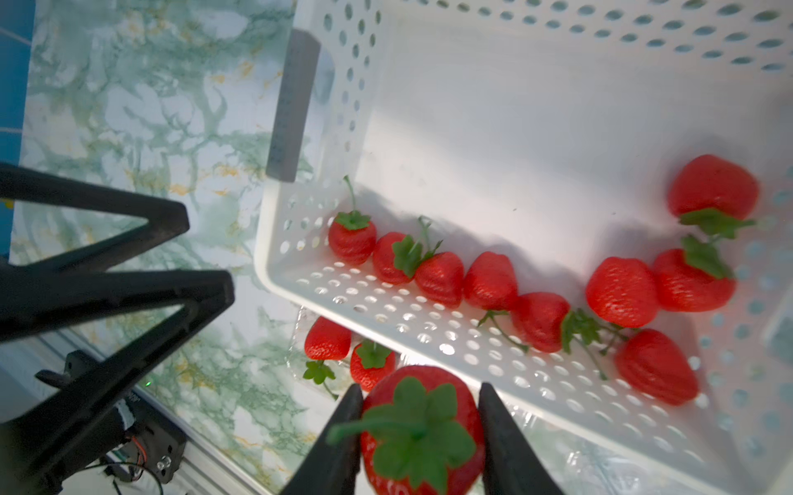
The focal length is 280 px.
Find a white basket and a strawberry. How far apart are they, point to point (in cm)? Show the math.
White basket: at (518, 121), depth ≈ 20.6 cm
Strawberry: at (651, 361), depth ≈ 17.3 cm
Gap across the image ≈ 16.9 cm
Depth gap = 20.6 − 17.3 = 3.3 cm
Distance = √(gap across the image² + depth gap²) = √(16.9² + 3.3²) = 17.2 cm
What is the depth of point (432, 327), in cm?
18.8
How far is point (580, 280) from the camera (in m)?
0.207
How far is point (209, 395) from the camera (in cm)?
31.0
